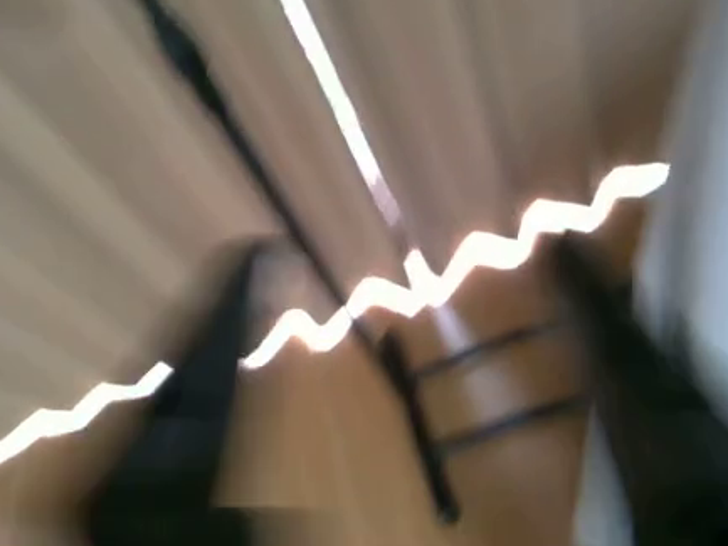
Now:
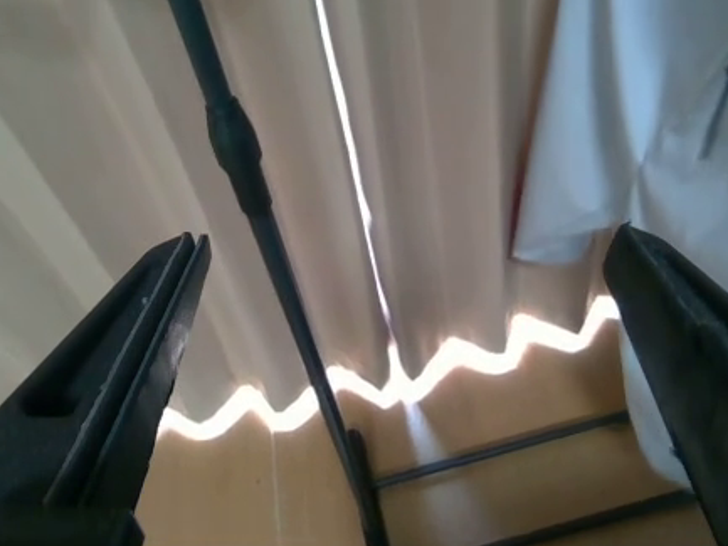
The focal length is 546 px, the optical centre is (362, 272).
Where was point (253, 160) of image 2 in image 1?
[205, 69]
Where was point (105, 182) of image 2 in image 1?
[112, 138]
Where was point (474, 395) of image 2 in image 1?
[496, 287]
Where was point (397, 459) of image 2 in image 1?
[430, 355]
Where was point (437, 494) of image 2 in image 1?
[473, 380]
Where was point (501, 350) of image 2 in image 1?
[515, 237]
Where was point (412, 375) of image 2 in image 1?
[437, 273]
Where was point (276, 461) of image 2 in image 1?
[322, 376]
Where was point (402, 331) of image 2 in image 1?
[414, 236]
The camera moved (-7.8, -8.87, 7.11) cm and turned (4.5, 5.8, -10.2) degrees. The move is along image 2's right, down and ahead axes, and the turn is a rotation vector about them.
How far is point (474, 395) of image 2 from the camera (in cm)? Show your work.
Match in image 1: (496, 287)
Lens distortion: small
With the camera's turn undone = (496, 287) rotated by (-4.5, -5.8, 10.2) degrees = (431, 348)
Disparity in y = 348 - 395 = -47 px
Pixels from centre = 348 - 272 = 76 px
Depth = (focal length × move down - pixels from centre × move ahead) / disparity = (546 × (-8.87) - 76 × 7.11) / (-47) = (-4843.02 - 540.36) / (-47) = -5383.38 / (-47) = 114.5 cm
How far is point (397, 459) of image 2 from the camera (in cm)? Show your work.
Match in image 1: (430, 355)
Lens distortion: small
With the camera's turn undone = (430, 355) rotated by (-4.5, -5.8, 10.2) degrees = (356, 405)
Disparity in y = 405 - 459 = -54 px
Pixels from centre = 405 - 272 = 133 px
Depth = (focal length × move down - pixels from centre × move ahead) / disparity = (546 × (-8.87) - 133 × 7.11) / (-54) = (-4843.02 - 945.63) / (-54) = -5788.65 / (-54) = 107.2 cm
